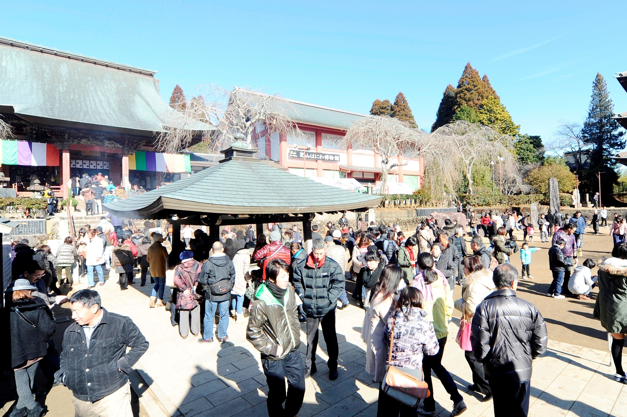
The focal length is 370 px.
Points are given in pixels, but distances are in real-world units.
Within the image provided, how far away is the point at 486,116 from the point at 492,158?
1341cm

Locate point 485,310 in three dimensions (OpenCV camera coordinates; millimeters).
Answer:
(1394, 822, 2932)

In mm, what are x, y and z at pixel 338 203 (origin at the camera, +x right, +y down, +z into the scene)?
(477, -95, 6703)

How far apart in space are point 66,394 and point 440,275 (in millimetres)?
4798

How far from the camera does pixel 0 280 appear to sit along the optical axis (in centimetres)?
478

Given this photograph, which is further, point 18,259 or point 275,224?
point 275,224

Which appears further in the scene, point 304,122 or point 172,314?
point 304,122

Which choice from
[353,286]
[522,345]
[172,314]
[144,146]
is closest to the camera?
[522,345]

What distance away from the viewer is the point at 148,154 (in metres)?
24.7

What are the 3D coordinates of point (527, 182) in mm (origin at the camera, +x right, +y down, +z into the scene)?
(19091, -2342, 31681)

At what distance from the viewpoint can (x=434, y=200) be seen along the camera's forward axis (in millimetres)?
26013

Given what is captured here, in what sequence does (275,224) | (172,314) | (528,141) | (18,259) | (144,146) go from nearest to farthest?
(18,259)
(172,314)
(275,224)
(144,146)
(528,141)

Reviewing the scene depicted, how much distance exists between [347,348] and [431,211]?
1974 cm

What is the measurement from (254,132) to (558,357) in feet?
89.7

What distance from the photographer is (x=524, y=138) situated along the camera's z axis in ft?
120

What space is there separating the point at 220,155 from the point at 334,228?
76.4 ft

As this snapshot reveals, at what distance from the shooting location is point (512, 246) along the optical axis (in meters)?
13.1

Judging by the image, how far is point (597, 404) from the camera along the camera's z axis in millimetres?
3837

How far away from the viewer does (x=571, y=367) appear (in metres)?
4.71

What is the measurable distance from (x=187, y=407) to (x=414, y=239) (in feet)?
15.3

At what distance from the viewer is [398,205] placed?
24.6 metres

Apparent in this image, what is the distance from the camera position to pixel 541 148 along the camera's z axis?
133ft

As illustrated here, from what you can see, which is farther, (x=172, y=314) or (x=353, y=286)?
(x=353, y=286)
